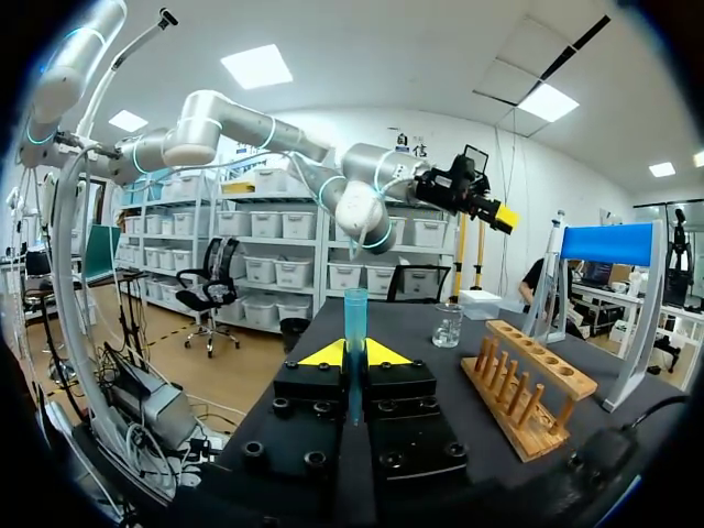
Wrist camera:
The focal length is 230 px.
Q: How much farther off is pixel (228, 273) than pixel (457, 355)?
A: 1.30 m
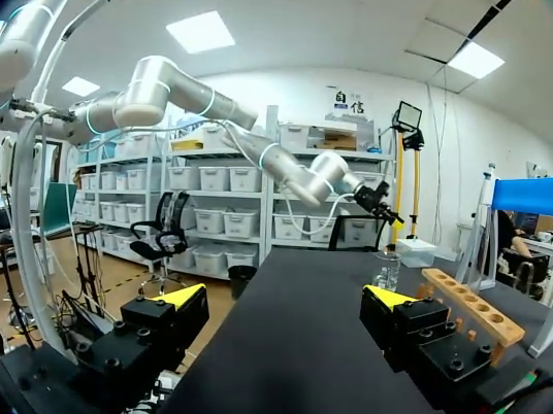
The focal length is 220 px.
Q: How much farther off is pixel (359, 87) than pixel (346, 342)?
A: 2.01 m
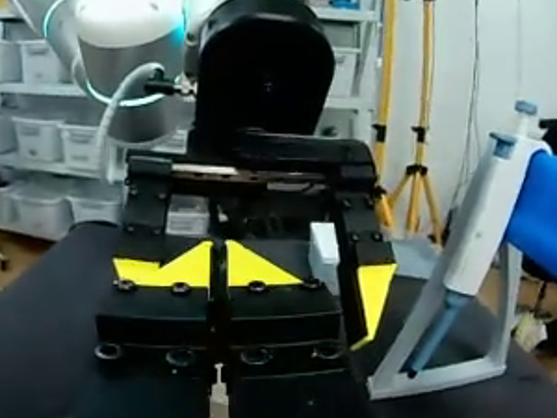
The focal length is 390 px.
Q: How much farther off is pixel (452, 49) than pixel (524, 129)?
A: 1.97 m
